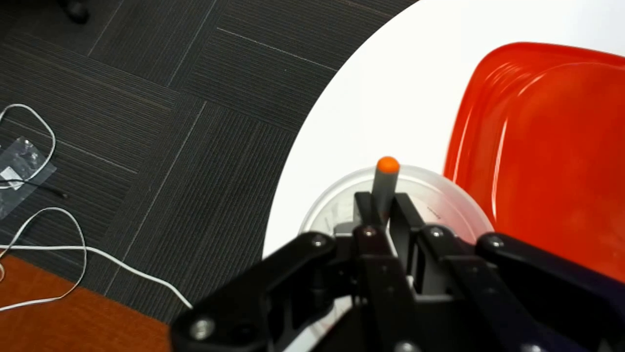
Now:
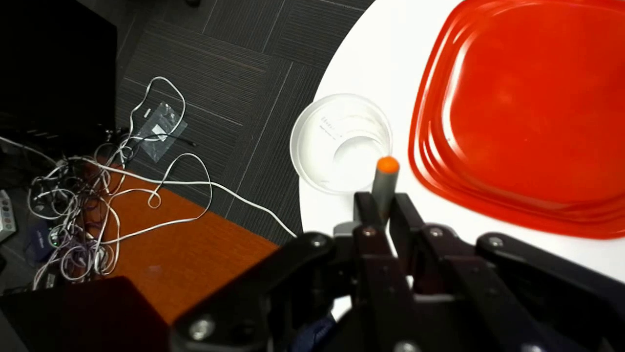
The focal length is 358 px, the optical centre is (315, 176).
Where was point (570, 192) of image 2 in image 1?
out of view
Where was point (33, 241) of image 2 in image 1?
out of view
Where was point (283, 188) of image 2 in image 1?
[188, 254]
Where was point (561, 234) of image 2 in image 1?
out of view
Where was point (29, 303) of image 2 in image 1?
out of view
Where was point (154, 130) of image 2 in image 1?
[4, 174]
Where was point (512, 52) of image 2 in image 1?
[574, 126]
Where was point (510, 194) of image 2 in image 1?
hidden
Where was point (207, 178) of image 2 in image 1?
[80, 241]
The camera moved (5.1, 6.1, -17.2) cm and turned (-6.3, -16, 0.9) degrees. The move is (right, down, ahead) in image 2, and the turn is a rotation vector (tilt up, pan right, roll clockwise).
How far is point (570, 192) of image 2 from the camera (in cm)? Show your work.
Same point in image 1: out of view, so can't triangulate
Estimated depth ≈ 34.1 cm
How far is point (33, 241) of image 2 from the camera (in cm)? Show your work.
Same point in image 1: out of view, so can't triangulate
Estimated depth ≈ 151.5 cm
